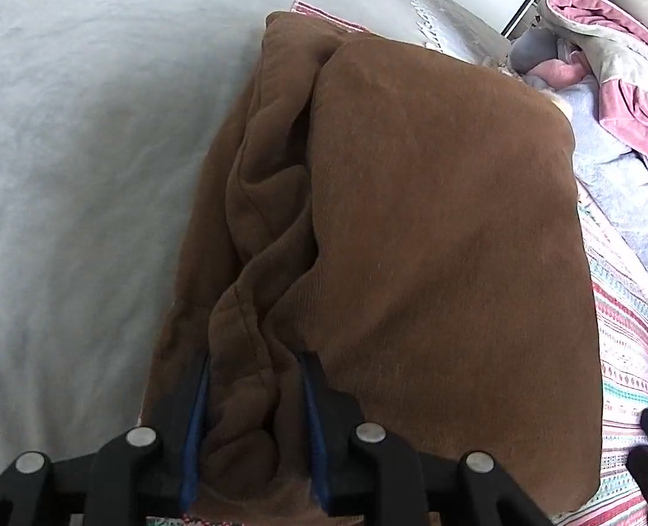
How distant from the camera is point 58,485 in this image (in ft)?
0.170

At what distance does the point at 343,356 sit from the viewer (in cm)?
10.8

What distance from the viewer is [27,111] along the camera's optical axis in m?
0.173

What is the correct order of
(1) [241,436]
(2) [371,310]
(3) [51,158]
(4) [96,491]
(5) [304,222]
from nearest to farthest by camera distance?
(4) [96,491]
(1) [241,436]
(2) [371,310]
(5) [304,222]
(3) [51,158]

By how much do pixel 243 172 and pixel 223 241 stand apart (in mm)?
32

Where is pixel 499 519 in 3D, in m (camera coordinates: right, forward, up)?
(0.037, 0.053, -0.048)

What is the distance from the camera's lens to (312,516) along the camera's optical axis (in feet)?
0.306

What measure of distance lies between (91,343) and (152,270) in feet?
0.159

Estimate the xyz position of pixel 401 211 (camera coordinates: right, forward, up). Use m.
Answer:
(0.028, 0.130, 0.018)

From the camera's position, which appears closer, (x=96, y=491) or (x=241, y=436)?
(x=96, y=491)

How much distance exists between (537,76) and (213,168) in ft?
1.892

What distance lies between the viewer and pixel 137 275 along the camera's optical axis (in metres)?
0.167

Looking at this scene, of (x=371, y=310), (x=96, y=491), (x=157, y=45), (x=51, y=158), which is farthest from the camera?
(x=157, y=45)

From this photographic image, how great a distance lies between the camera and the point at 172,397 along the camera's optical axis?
8.3cm

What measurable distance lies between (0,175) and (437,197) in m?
0.229

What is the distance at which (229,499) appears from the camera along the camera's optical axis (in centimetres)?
8.6

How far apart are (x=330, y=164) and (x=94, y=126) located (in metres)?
0.163

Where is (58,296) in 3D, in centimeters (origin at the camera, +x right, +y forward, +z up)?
(-12.6, 14.3, -1.6)

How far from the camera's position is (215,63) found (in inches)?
10.81

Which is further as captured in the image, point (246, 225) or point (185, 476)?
point (246, 225)

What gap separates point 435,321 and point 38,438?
0.550 feet

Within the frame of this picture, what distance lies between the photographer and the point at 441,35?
650 mm

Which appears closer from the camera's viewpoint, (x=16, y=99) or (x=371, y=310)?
(x=371, y=310)
